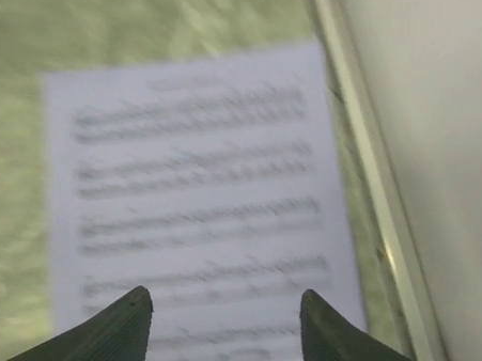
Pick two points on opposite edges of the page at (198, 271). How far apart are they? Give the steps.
Physical size ~ 20.8 cm
Opposite edges: (53, 290), (353, 251)
Size in the image = sqrt((353 - 53)**2 + (290 - 251)**2) = 303 px
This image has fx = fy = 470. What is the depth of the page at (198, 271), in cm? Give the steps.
Depth = focal length * physical size / size in the image = 470 * 20.8 / 303 = 32.3 cm
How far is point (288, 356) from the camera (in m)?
0.303
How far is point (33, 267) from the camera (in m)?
0.324
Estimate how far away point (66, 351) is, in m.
0.092
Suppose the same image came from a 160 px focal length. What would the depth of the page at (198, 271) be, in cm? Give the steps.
Depth = focal length * physical size / size in the image = 160 * 20.8 / 303 = 11.0 cm
